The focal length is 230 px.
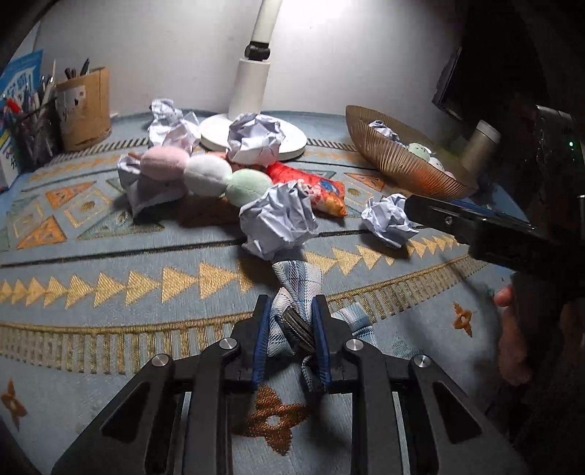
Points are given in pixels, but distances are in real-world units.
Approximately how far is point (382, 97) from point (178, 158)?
1.537ft

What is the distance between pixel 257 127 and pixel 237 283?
14.1 centimetres

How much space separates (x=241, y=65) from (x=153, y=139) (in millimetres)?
179

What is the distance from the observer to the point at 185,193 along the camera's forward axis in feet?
0.589

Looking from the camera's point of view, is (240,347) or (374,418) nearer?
(374,418)

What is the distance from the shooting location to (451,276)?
0.682 feet

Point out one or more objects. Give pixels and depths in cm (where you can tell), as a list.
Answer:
- patterned mat [110, 285]: 11.5 cm
- metal flask [479, 148]
- blue plaid bow hair clip [298, 281]
- three-ball plush toy [207, 175]: 14.7 cm

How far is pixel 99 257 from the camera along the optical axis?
12.5cm

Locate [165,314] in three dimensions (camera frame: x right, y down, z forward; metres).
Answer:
(-0.076, 0.043, 0.118)

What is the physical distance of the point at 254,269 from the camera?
157 mm

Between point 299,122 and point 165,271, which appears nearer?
point 165,271

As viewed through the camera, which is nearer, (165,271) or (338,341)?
(338,341)

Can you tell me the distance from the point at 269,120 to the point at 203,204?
103mm

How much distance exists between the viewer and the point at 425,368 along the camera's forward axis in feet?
0.192

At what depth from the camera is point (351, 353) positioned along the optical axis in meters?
0.070

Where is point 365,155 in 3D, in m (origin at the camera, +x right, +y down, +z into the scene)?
(0.113, -0.133, 0.306)

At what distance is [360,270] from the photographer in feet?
0.594

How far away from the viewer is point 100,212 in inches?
5.96
